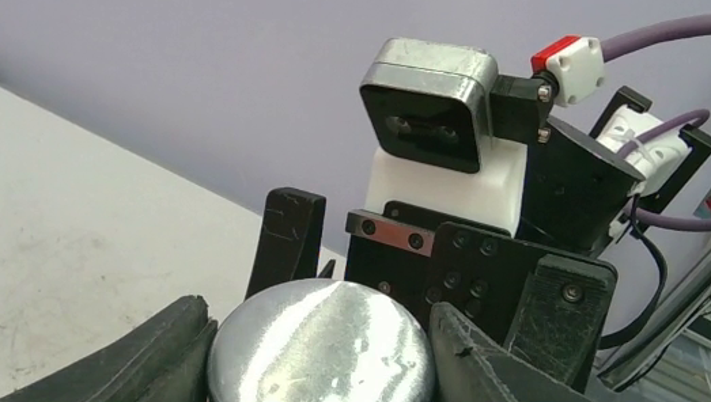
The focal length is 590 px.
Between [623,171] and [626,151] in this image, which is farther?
[626,151]

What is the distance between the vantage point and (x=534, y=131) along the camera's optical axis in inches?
7.92

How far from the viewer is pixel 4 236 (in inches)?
23.88

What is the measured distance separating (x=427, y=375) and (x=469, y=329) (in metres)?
0.03

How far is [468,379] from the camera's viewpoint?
0.307 ft

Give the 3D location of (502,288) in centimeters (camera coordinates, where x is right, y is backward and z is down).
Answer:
(5.0, -20.2, 3.0)

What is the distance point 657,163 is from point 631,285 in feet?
1.06

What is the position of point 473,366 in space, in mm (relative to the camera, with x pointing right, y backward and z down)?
(20, -98, 28)

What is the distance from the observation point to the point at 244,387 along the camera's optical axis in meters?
0.11

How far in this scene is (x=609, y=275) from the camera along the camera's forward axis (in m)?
0.18

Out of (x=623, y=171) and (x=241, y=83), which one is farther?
(x=241, y=83)

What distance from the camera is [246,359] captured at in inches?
4.69

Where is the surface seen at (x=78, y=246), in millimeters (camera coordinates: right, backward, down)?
(-305, -634, 50)

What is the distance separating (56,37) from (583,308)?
84.6 centimetres

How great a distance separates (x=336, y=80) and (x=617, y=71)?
0.33 meters

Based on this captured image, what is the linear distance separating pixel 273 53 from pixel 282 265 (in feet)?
1.88

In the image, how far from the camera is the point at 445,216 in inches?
8.65

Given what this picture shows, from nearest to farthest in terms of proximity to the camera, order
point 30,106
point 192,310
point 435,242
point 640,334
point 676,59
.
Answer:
1. point 192,310
2. point 435,242
3. point 676,59
4. point 640,334
5. point 30,106

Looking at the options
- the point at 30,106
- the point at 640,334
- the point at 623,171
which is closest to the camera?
the point at 623,171

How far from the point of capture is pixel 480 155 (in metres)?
0.20

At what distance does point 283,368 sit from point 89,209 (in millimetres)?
643

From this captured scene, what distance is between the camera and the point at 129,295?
60.5 centimetres
